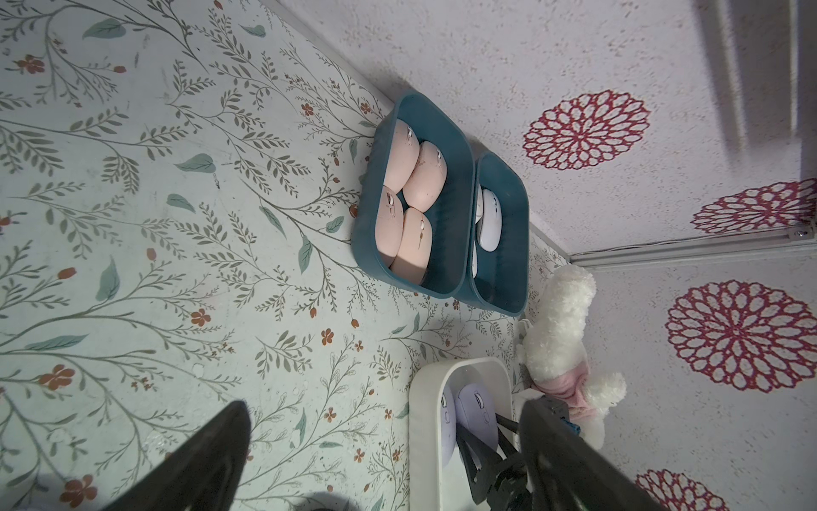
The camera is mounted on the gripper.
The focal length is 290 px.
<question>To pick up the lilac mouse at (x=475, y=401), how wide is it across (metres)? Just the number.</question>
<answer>0.054</answer>
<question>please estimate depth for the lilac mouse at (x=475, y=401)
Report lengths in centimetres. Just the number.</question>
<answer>40.2</answer>
